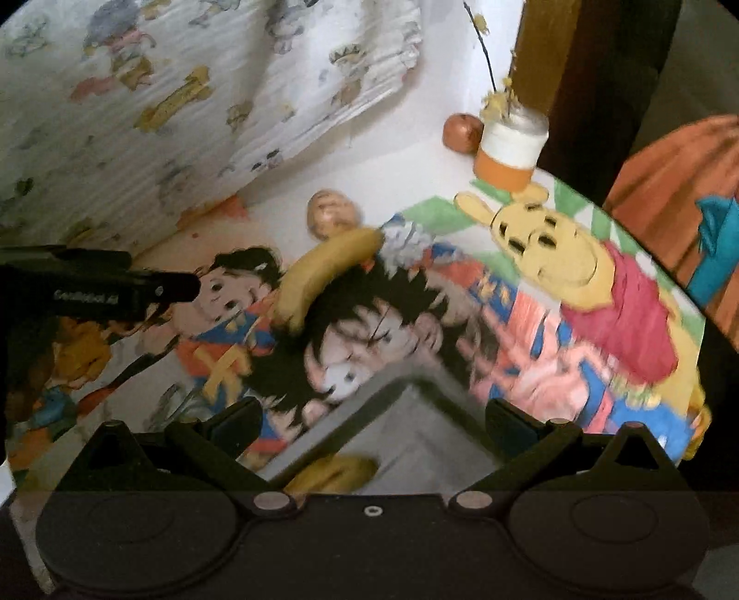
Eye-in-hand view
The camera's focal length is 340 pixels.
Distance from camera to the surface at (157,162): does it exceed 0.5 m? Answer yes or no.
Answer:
No
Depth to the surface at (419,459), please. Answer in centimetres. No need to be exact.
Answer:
About 23 cm from the camera.
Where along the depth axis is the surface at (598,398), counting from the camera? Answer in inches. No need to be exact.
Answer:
It's about 9 in away.
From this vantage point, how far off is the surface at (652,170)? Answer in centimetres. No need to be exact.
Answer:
The camera is 43 cm from the surface at (652,170).
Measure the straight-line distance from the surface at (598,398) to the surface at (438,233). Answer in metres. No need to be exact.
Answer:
I'd say 0.23 m.
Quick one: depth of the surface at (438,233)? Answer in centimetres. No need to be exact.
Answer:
That's 35 cm.
